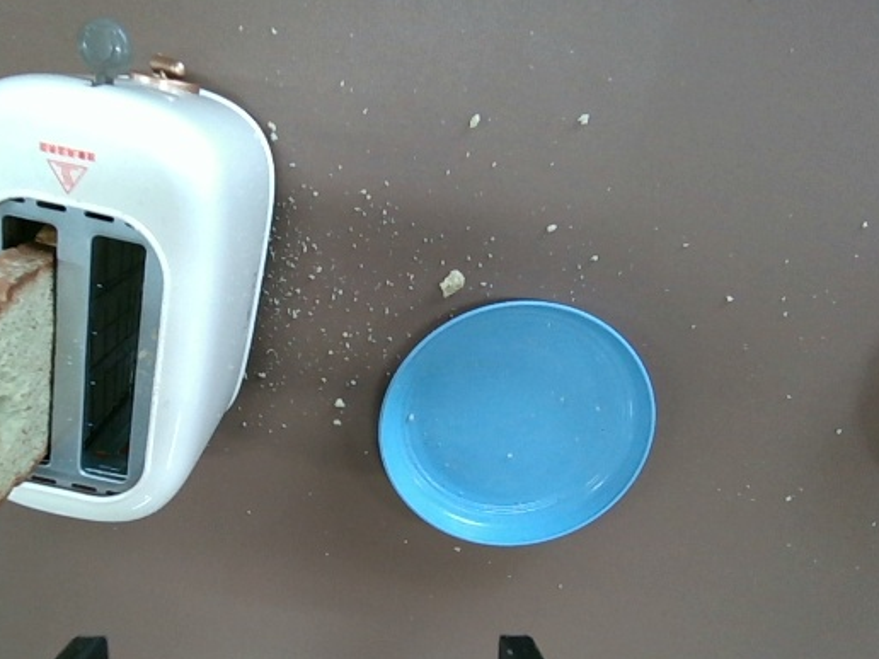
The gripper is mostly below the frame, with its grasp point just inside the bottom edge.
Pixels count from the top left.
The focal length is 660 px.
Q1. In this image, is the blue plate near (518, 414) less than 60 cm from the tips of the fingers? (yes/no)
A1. yes

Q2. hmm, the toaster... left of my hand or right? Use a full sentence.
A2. Relative to the end effector, the toaster falls on the left.

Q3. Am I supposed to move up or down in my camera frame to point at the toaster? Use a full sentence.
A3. Pointing the TCP at the toaster means moving it in the image up.

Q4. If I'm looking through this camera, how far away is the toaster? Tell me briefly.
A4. The toaster lies at roughly 28 cm from the camera.

